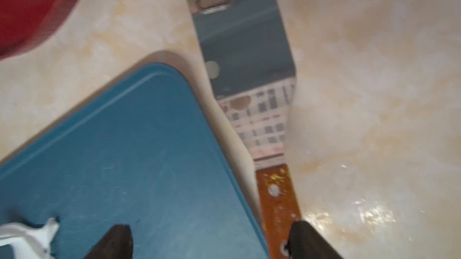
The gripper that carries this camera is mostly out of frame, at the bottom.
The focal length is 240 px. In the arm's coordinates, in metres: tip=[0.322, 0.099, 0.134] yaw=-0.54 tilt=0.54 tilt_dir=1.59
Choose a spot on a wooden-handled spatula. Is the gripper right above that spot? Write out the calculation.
Wooden-handled spatula: pixel (275, 198)
Where the gripper would land: (251, 165)
Offset right in the picture ≈ 0.022 m
Offset up in the picture ≈ -0.005 m
Picture right, in the arm's axes = (cos(yaw), sin(yaw)) = (cos(-0.54), sin(-0.54)) = (0.858, -0.514)
Picture up, in the arm's axes = (-sin(yaw), cos(yaw)) = (0.514, 0.858)
Move = offset right · picture right + offset up · picture up = 0.022 · (0.858, -0.514) + (-0.005) · (0.514, 0.858) = (0.016, -0.016) m
Goal = tip + move = (0.322, 0.099) + (0.016, -0.016) = (0.338, 0.083) m
Length of the move = √(0.016² + (-0.016)²) = 0.023 m
Lined up (within 0.02 m)? 0.023 ≥ 0.02, so no
